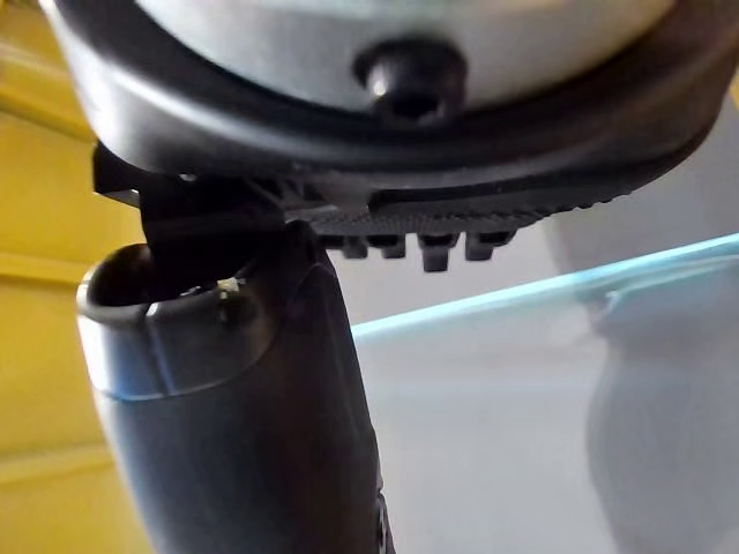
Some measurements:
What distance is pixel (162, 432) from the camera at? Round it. roughly 7 centimetres
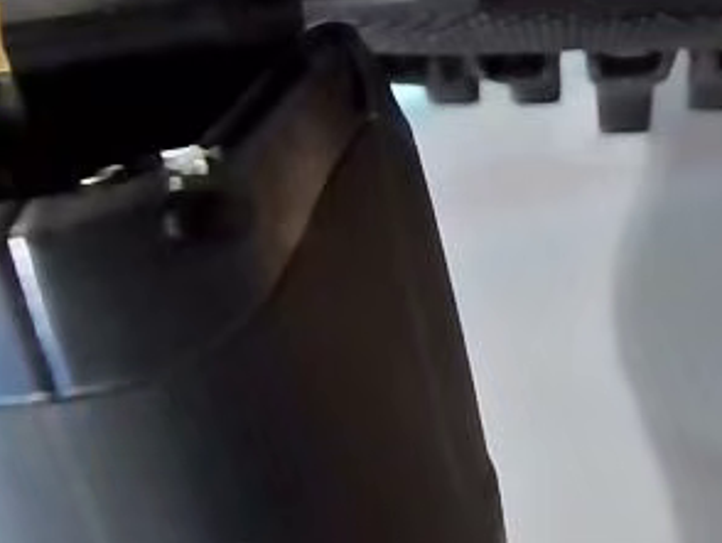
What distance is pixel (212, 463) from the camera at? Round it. roughly 6 centimetres
